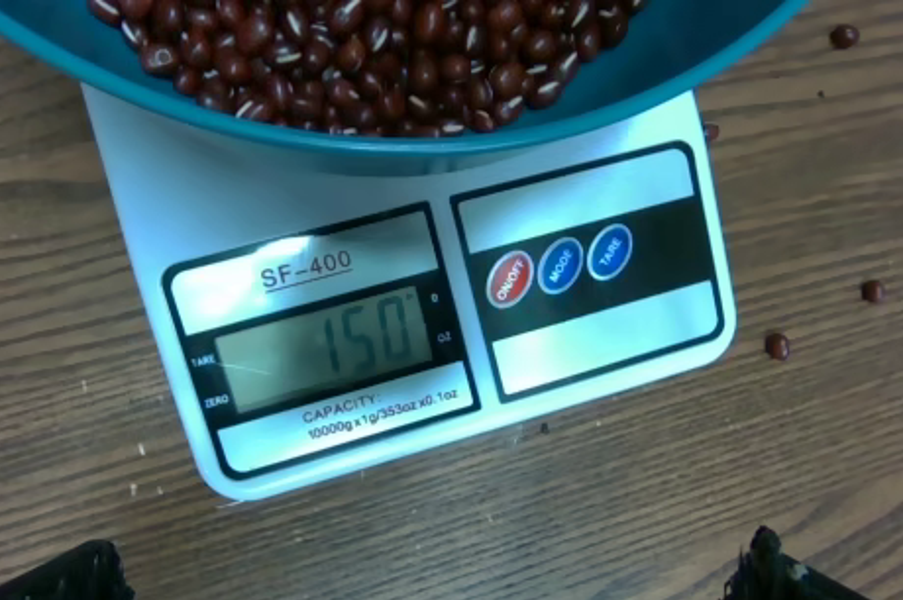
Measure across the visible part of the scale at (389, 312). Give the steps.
Physical size: about 15.1 cm
Opposite edges: (144, 302), (703, 145)
Apparent size = sqrt((703 - 144)^2 + (302 - 145)^2) = 581 px
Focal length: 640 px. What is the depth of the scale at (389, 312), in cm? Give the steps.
Depth = focal length * physical size / apparent size = 640 * 15.1 / 581 = 16.6 cm
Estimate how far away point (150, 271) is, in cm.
15.3
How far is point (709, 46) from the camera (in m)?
0.092
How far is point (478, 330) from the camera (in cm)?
16.8
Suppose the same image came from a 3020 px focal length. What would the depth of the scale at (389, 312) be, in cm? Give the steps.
Depth = focal length * physical size / apparent size = 3020 * 15.1 / 581 = 78.5 cm
